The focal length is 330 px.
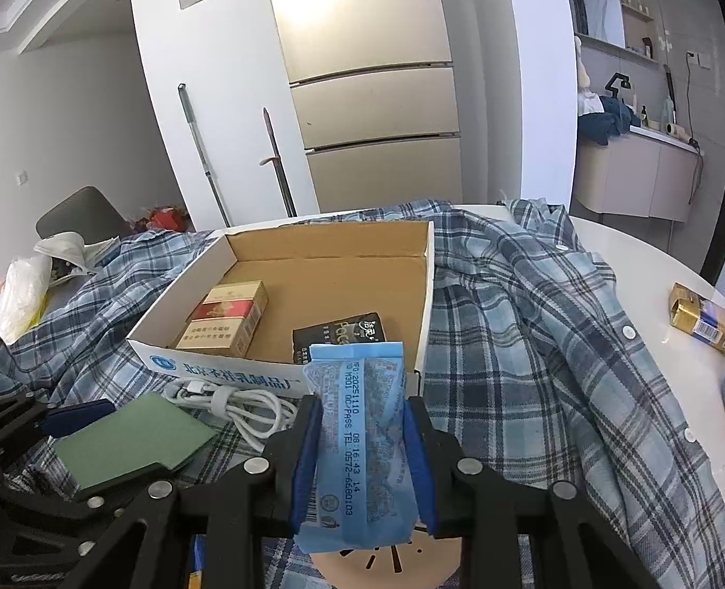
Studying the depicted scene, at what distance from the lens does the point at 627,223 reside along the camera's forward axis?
4.665 feet

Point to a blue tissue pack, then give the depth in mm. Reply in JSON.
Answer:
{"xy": [359, 433], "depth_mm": 101}

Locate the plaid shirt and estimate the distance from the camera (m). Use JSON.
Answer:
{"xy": [544, 391], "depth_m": 0.182}

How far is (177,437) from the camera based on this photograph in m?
0.158

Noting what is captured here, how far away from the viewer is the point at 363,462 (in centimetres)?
9.6

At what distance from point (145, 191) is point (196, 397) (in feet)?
11.036

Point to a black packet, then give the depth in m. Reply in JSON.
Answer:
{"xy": [341, 330], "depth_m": 0.225}

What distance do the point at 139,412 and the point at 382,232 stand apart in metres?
0.265

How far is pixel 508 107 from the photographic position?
1.054 metres

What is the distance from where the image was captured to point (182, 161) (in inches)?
60.09

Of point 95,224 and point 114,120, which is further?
point 114,120

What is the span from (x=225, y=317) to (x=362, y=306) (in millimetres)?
117

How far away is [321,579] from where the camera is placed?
112mm

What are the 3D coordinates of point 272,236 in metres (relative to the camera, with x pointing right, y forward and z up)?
(-0.100, 0.351, 0.066)

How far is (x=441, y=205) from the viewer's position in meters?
0.427

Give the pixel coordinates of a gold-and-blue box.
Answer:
[702,325]

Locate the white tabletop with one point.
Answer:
(639,264)

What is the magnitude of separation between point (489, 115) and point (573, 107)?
1.652 feet

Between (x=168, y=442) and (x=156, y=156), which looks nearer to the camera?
(x=168, y=442)

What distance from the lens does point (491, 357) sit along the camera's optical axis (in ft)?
0.695

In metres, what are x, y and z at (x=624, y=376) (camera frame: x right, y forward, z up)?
(0.157, 0.141, -0.044)

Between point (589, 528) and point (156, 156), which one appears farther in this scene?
point (156, 156)

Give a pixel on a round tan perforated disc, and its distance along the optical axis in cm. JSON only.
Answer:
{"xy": [386, 576], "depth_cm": 10.0}
